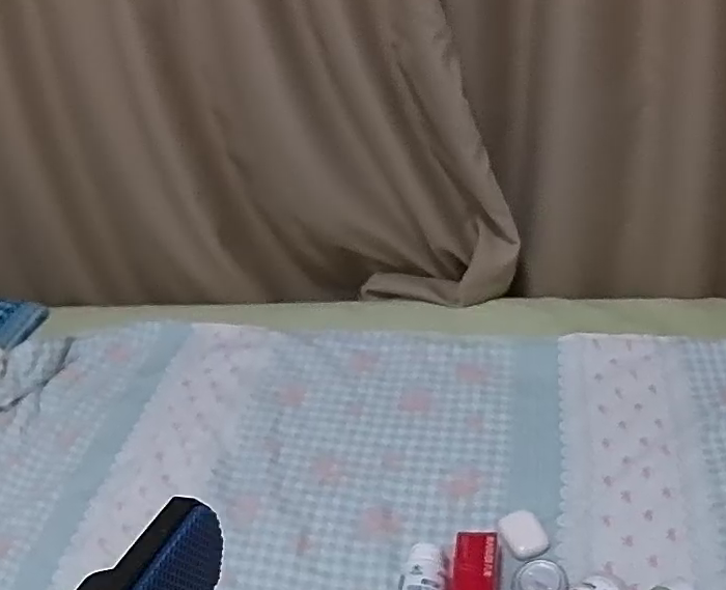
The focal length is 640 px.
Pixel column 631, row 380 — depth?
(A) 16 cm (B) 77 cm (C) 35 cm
(B) 77 cm
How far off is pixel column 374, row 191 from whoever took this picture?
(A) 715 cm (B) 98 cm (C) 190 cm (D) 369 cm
(B) 98 cm
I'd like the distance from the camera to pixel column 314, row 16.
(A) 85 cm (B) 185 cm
(A) 85 cm
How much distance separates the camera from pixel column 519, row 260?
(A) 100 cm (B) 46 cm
(A) 100 cm
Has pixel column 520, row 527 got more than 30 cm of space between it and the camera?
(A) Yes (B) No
(A) Yes
